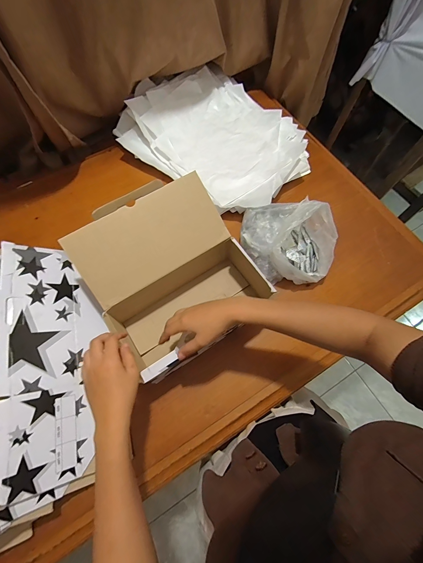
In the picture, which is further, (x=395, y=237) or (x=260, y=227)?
(x=395, y=237)

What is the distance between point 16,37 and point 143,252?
1.442 feet

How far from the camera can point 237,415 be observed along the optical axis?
51.1 cm

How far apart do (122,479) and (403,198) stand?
1.65m

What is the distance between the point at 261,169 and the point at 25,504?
2.526 ft

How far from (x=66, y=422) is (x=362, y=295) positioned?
64.7 cm

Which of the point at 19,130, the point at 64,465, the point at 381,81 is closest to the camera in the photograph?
the point at 64,465

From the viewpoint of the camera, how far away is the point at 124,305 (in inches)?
22.03

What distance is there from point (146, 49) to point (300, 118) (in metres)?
0.50

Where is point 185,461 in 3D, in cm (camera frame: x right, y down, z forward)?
(-4.7, 32.7, 48.2)

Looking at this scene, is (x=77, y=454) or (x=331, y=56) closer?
(x=77, y=454)

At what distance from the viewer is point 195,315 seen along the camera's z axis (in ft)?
1.33

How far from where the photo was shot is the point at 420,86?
80.3cm

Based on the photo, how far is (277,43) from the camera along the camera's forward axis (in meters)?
0.69

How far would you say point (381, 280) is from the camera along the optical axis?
608 mm

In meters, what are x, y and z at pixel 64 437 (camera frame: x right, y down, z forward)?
(-0.243, 0.258, 0.439)

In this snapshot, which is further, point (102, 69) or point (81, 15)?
point (102, 69)

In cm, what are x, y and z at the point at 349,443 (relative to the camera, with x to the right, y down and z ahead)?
(12.6, 14.8, 24.1)

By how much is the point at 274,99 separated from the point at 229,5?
271 millimetres

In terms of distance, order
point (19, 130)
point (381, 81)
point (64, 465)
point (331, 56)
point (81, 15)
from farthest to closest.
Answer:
point (381, 81)
point (331, 56)
point (19, 130)
point (81, 15)
point (64, 465)

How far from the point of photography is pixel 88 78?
23.81 inches

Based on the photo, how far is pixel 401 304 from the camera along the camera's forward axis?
58.5cm

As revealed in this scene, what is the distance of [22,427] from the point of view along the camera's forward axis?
408 millimetres
